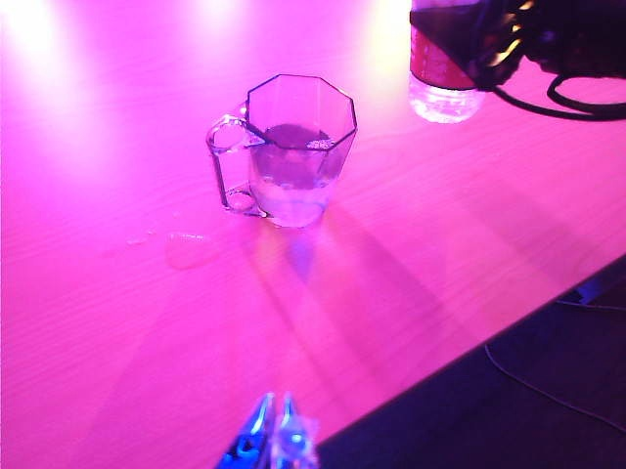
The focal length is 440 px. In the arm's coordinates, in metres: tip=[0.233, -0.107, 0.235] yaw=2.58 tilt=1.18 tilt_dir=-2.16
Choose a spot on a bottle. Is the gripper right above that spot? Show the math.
Bottle: pixel (444, 97)
Going straight down, the gripper lands: below the image
Gap right in the image ≈ 0.115 m
Gap up in the image ≈ 0.290 m
Image right, in the arm's axes = (cos(yaw), sin(yaw)) = (cos(2.58), sin(2.58)) = (-0.846, 0.533)
Image up, in the arm's axes = (-sin(yaw), cos(yaw)) = (-0.533, -0.846)
Move = gap right × image right + gap up × image up = 0.115 × (-0.846, 0.533) + 0.290 × (-0.533, -0.846) = (-0.252, -0.184) m
Target = tip + move = (0.233, -0.107) + (-0.252, -0.184) = (-0.019, -0.291) m
Length of the move = √((-0.252)² + (-0.184)²) = 0.312 m
Lined up (within 0.02 m)? 0.312 ≥ 0.02, so no
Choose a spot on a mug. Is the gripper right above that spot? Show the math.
Mug: pixel (279, 149)
Going straight down, the gripper lands: below the image
Gap right in the image ≈ -0.013 m
Gap up in the image ≈ 0.197 m
Image right, in the arm's axes = (cos(yaw), sin(yaw)) = (cos(2.58), sin(2.58)) = (-0.846, 0.533)
Image up, in the arm's axes = (-sin(yaw), cos(yaw)) = (-0.533, -0.846)
Move = gap right × image right + gap up × image up = -0.013 × (-0.846, 0.533) + 0.197 × (-0.533, -0.846) = (-0.094, -0.174) m
Target = tip + move = (0.233, -0.107) + (-0.094, -0.174) = (0.139, -0.281) m
Length of the move = √((-0.094)² + (-0.174)²) = 0.198 m
Lined up (within 0.02 m)? 0.198 ≥ 0.02, so no
